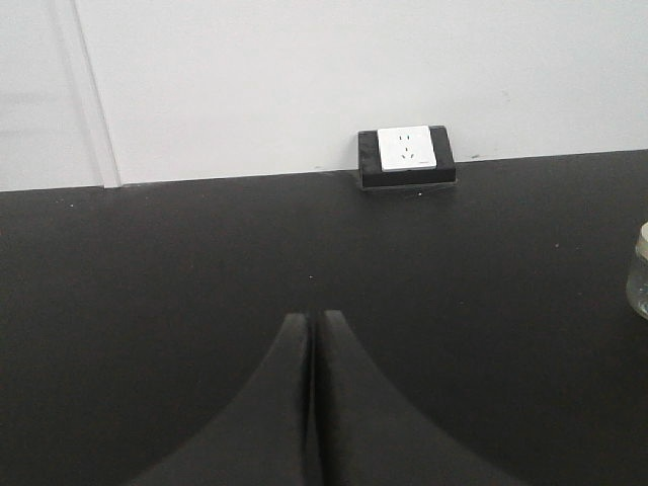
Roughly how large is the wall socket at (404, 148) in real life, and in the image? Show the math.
Real span ≈ 8.4 cm
Edge pixels: (380, 150), (432, 146)
Span in pixels = √((432 - 380)² + (150 - 146)²) = 52 px
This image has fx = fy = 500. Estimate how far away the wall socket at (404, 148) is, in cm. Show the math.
Depth = focal length · real span / span in pixels = 500 · 8.4 / 52 = 80.8 cm
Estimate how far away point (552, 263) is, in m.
0.554
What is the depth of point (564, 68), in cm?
80.0
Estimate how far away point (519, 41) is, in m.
0.779
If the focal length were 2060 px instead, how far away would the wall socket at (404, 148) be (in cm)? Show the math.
Depth = focal length · real span / span in pixels = 2060 · 8.4 / 52 = 332.8 cm
